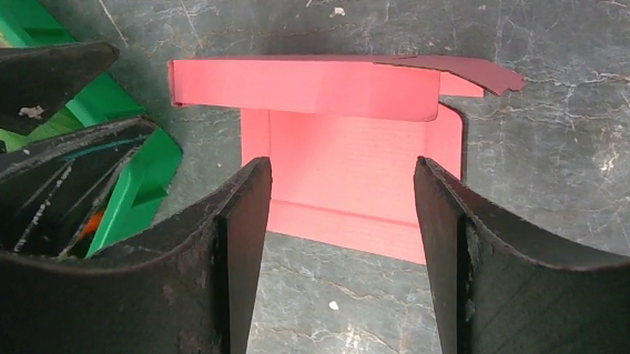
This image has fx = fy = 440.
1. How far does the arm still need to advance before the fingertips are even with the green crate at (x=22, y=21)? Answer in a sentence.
To be level with the green crate, the gripper must still advance 220 mm.
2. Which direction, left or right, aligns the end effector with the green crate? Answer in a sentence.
From the hand's current position, the green crate is to the left.
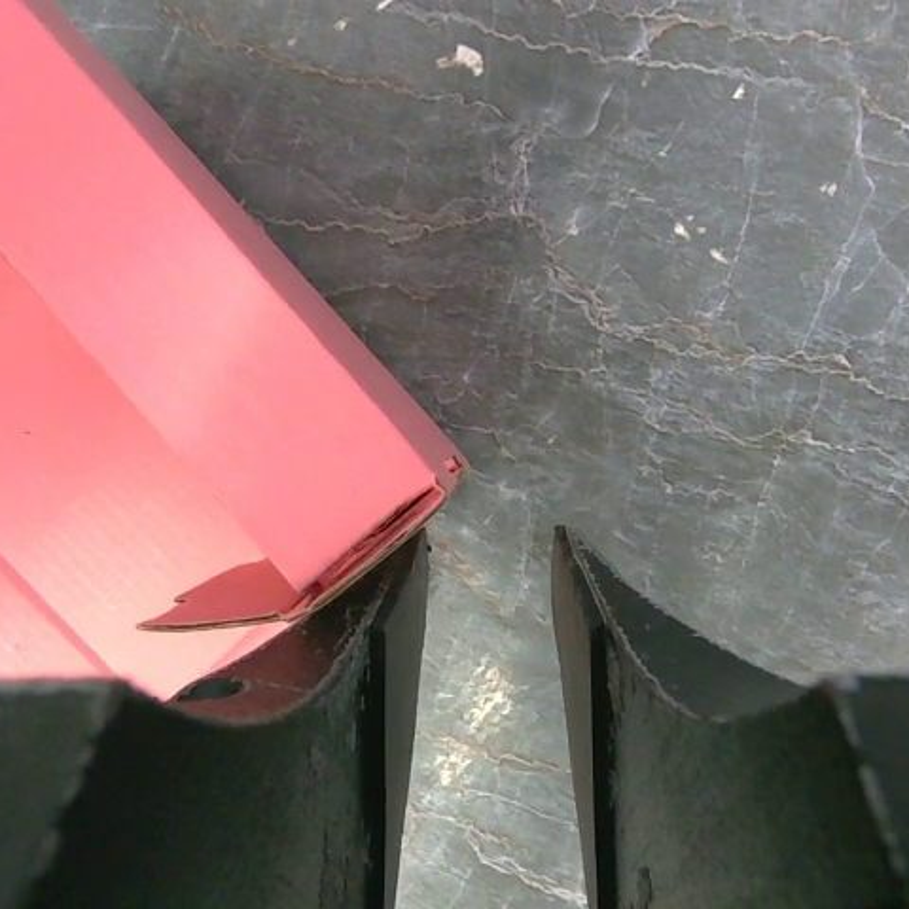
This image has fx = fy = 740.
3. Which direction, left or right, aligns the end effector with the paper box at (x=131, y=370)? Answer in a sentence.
From the hand's current position, the paper box is to the left.
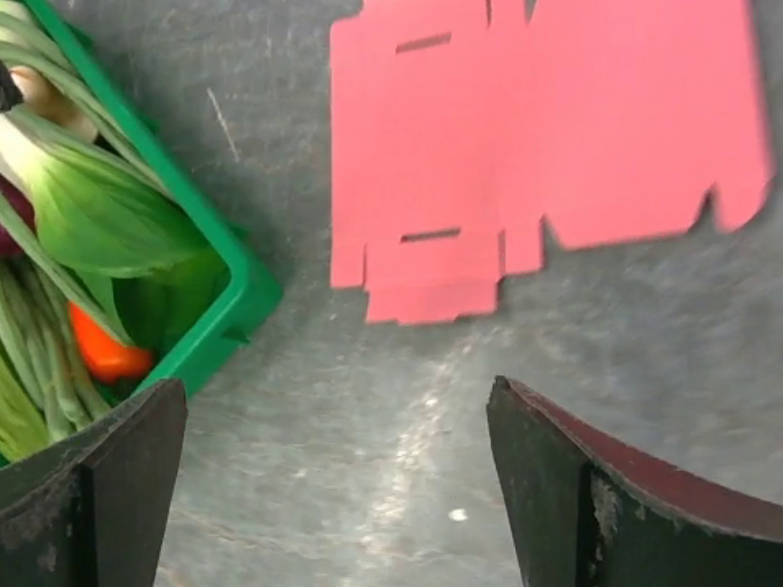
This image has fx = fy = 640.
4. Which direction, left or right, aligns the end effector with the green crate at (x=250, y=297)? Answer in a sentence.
From the hand's current position, the green crate is to the left.
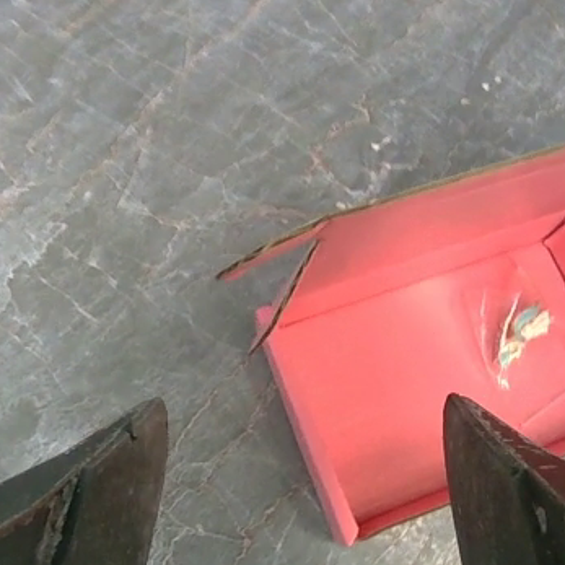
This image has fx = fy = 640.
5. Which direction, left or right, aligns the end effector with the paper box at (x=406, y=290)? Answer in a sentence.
From the hand's current position, the paper box is to the right.
